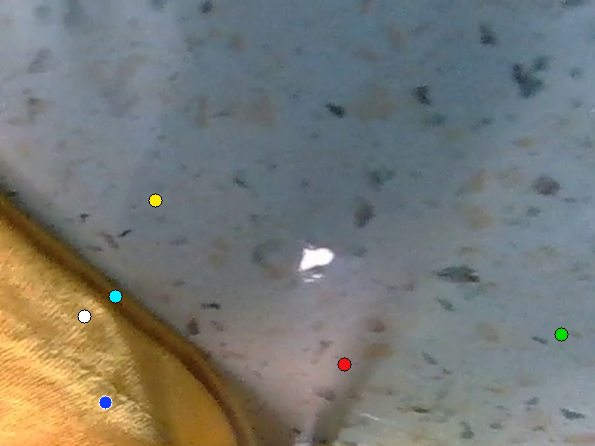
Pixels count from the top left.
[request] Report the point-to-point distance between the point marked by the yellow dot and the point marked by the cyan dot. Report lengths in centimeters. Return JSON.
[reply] {"estimate_cm": 1.7}
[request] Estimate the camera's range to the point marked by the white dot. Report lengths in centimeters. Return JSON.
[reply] {"estimate_cm": 7.5}
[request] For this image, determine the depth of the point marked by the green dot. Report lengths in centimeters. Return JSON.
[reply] {"estimate_cm": 7.1}
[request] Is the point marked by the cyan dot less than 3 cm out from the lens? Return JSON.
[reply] {"estimate": false}
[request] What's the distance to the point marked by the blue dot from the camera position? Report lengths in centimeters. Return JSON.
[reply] {"estimate_cm": 8.3}
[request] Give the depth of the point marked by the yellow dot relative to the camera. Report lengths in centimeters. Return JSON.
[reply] {"estimate_cm": 6.7}
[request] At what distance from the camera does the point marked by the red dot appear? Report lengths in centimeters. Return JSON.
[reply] {"estimate_cm": 7.8}
